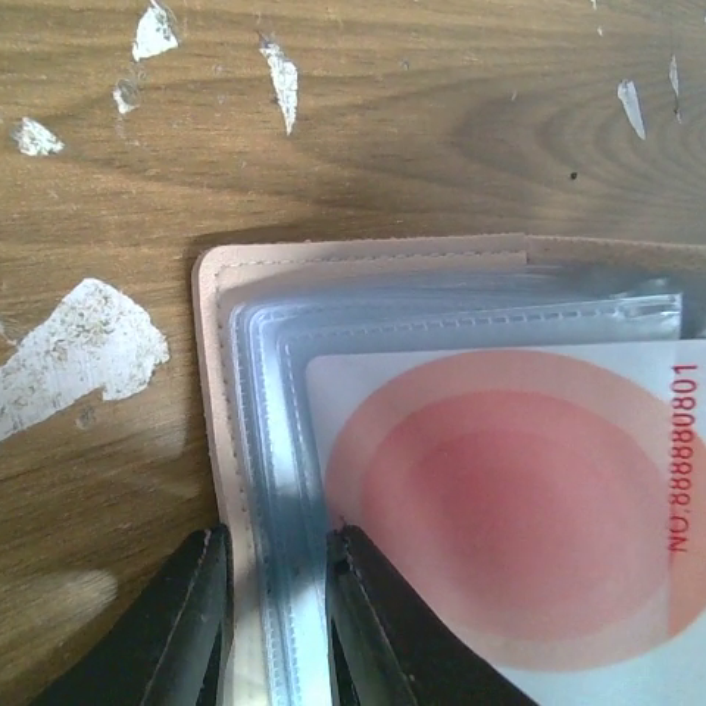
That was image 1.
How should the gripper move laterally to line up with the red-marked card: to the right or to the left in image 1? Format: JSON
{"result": "right"}
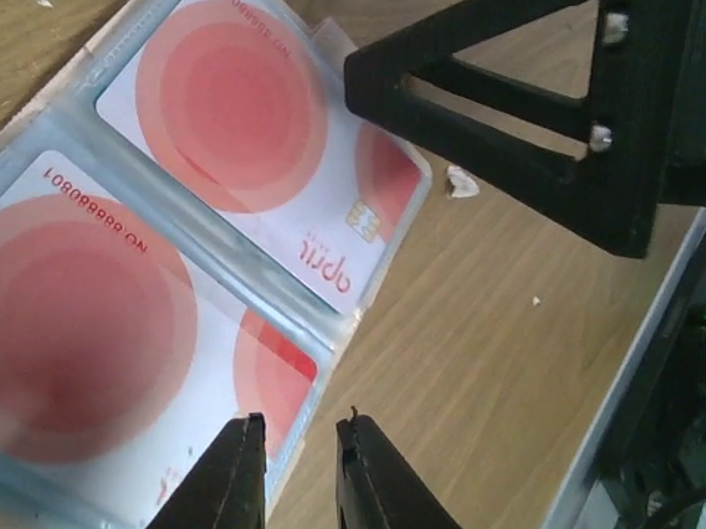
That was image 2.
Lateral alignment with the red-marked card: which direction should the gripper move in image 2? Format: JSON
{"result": "left"}
